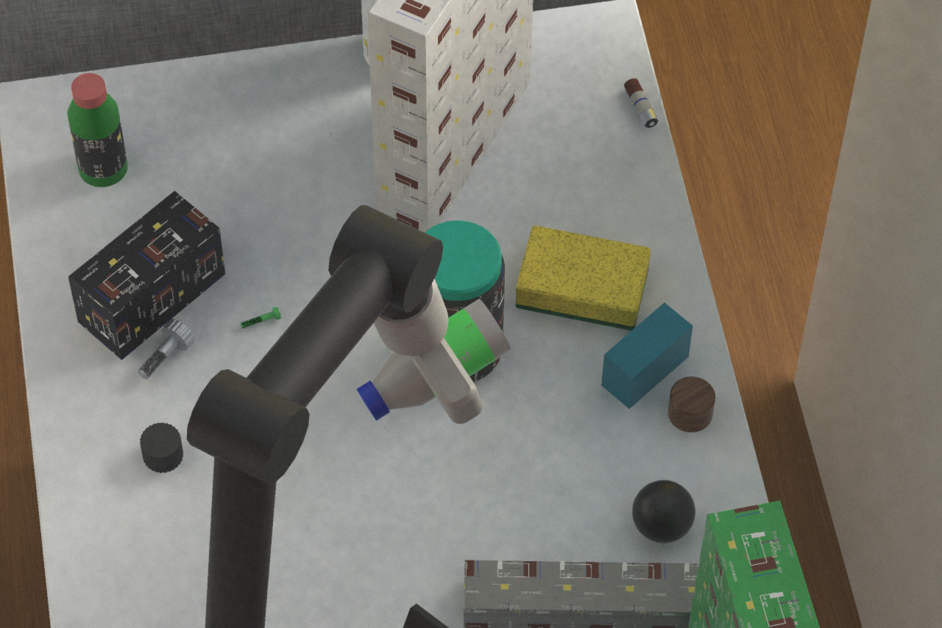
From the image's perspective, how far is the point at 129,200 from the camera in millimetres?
2510

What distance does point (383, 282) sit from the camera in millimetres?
1932

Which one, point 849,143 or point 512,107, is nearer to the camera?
point 512,107

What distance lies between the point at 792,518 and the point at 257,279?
39.61 inches

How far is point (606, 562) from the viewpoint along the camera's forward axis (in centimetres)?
227.0

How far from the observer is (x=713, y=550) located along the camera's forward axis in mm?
2078

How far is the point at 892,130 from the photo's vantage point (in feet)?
8.927

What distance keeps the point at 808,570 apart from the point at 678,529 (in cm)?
95.3

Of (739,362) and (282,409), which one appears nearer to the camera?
(282,409)

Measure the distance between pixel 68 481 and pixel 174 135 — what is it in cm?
37.2

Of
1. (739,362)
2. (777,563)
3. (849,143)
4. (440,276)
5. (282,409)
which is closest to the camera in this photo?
(282,409)

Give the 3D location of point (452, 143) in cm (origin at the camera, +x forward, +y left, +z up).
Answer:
(243.2, 1.7, 15.1)

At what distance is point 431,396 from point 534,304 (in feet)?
0.924

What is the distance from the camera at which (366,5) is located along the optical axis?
2.512 meters

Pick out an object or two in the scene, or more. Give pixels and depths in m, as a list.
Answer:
- sponge [582,277]: 2.427 m
- battery [641,103]: 2.555 m

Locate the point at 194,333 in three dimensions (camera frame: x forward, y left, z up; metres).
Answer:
(2.433, 0.244, -0.017)

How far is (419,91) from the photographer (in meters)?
2.305

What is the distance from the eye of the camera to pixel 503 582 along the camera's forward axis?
7.413 ft
